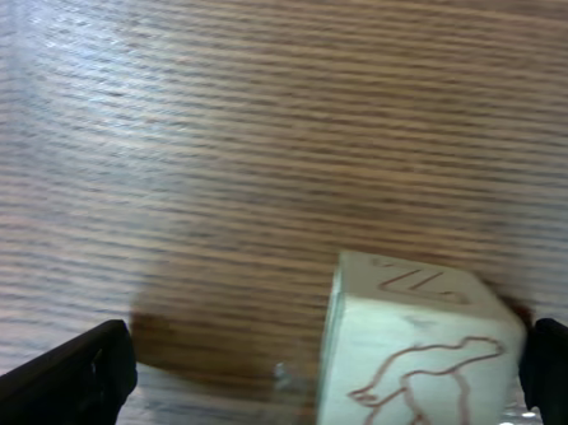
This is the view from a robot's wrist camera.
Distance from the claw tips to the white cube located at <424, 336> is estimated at 0.03 m.
